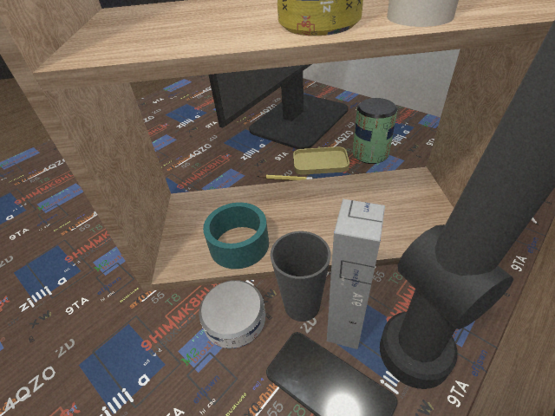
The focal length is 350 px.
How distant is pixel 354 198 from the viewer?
1.991 ft

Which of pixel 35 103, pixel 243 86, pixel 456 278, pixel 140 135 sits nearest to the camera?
pixel 456 278

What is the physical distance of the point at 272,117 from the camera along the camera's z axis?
845 millimetres

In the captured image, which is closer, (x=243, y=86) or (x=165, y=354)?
(x=165, y=354)

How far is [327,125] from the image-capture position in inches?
31.56

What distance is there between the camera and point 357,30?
311mm

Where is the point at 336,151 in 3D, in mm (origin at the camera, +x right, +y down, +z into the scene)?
(127, -121, 736)

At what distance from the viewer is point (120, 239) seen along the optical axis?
0.43 meters

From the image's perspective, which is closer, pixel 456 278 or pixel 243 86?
pixel 456 278

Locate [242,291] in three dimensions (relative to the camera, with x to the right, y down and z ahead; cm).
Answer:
(-4.7, 11.2, 46.3)

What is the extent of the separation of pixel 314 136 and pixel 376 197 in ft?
0.77

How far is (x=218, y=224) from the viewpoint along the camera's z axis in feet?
1.80

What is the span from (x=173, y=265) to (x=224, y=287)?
10.5 cm

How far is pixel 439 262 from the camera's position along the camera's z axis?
0.946 feet

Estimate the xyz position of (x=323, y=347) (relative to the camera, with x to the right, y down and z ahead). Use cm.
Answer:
(5.8, 17.4, 42.9)

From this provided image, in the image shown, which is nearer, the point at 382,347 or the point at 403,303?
the point at 382,347

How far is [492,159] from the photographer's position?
0.23 m

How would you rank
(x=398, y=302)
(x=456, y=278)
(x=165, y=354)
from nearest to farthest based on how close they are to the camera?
(x=456, y=278) → (x=165, y=354) → (x=398, y=302)

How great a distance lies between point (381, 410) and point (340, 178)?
38.8cm

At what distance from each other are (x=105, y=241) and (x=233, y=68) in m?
0.43

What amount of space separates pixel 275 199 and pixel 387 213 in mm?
193

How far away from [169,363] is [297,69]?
0.61 metres

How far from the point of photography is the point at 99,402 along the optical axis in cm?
40.7
